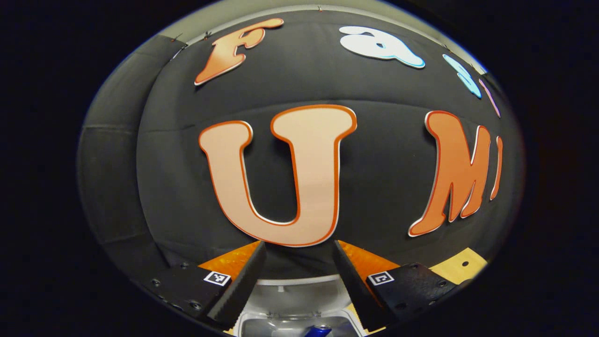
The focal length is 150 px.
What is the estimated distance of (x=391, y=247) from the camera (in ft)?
0.868

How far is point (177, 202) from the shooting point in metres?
0.306

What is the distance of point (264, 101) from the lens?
0.258 meters

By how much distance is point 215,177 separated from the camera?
0.943ft

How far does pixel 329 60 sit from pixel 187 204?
526 millimetres

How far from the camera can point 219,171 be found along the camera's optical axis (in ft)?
0.932

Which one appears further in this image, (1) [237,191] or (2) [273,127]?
(1) [237,191]

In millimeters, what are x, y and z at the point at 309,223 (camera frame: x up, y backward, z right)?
(-112, -271, 18)

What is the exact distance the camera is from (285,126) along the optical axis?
236 mm

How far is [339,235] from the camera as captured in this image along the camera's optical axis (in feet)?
0.889

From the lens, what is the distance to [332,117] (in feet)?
0.726

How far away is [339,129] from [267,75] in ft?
0.674

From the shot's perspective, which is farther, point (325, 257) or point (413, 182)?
point (325, 257)

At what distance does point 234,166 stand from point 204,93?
0.238 metres

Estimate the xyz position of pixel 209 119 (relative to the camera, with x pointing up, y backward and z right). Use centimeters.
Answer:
(13.4, -27.5, -20.3)

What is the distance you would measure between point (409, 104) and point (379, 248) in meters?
0.364
